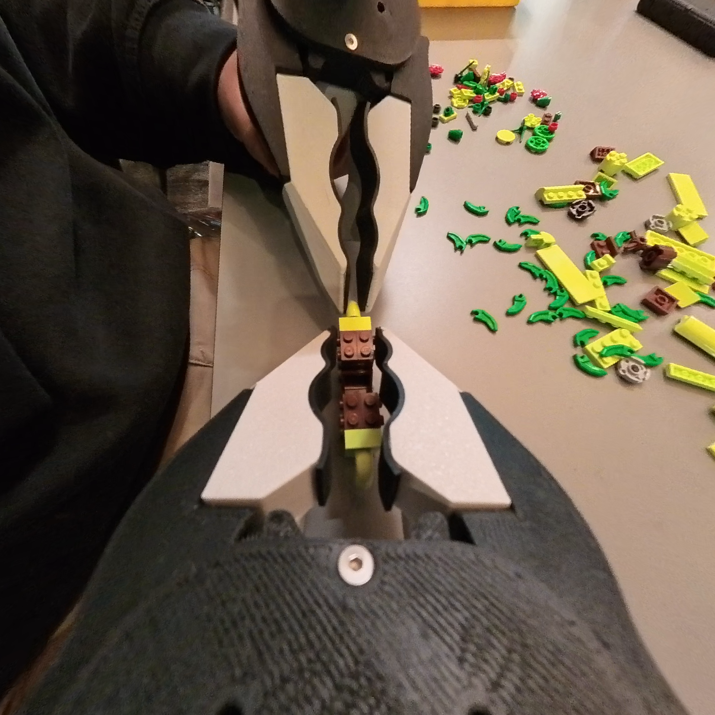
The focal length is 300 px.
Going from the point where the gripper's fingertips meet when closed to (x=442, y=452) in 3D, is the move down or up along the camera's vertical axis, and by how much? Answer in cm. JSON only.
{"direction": "down", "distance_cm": 3.8}

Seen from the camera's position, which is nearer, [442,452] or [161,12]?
[442,452]

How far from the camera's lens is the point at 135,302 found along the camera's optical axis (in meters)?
0.145

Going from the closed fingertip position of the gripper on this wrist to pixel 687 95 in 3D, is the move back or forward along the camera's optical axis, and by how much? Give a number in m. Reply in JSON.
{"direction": "forward", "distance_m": 0.155}

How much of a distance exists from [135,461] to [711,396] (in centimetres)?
31.3

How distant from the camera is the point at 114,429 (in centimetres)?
13.0

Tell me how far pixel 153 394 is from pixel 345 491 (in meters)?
0.105

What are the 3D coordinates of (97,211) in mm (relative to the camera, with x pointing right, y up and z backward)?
(-127, 72, -147)

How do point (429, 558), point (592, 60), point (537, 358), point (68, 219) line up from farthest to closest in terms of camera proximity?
point (592, 60), point (537, 358), point (68, 219), point (429, 558)

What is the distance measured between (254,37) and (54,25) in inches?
7.71

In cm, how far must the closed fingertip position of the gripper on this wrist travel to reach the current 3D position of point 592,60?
44.5

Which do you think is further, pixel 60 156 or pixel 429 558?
pixel 60 156

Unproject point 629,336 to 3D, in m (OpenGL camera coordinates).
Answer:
(0.168, 0.013, -0.185)

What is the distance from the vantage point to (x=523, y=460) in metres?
0.072

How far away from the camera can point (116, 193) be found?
15.8cm

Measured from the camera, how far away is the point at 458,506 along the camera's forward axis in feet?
0.206

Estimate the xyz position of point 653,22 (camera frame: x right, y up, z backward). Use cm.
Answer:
(37.0, 41.7, -37.4)

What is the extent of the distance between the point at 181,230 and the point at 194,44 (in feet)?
0.378

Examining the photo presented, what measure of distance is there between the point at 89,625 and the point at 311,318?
0.512 feet

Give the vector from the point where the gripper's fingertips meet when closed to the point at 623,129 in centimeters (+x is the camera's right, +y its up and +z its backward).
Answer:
(24.9, 19.9, -12.8)

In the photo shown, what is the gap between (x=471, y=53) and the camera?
0.329m

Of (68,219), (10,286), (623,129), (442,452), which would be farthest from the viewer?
(623,129)

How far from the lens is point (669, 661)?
124mm

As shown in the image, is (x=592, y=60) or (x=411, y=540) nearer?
(x=411, y=540)

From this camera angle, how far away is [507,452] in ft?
0.243

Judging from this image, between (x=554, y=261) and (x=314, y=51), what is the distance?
7.29 inches

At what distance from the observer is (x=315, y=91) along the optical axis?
128 mm
